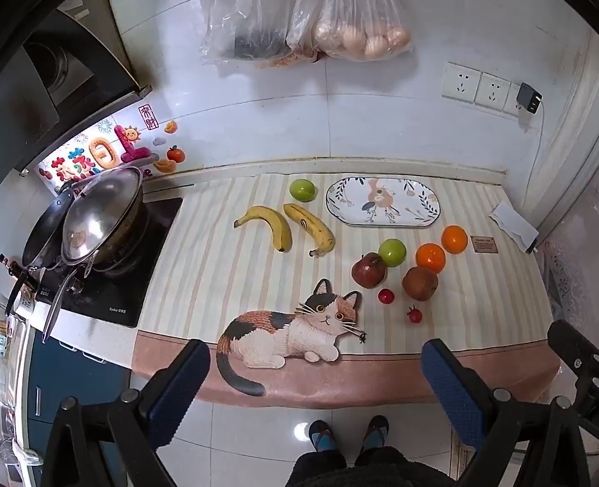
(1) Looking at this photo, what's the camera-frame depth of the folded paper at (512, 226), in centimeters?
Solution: 49.0 cm
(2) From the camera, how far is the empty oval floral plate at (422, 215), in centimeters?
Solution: 55.0 cm
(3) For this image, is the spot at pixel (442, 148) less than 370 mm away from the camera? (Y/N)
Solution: N
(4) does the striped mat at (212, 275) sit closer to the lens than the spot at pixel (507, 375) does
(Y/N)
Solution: N
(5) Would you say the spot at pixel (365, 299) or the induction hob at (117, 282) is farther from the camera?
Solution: The induction hob at (117, 282)
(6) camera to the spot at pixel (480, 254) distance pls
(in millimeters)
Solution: 477 mm
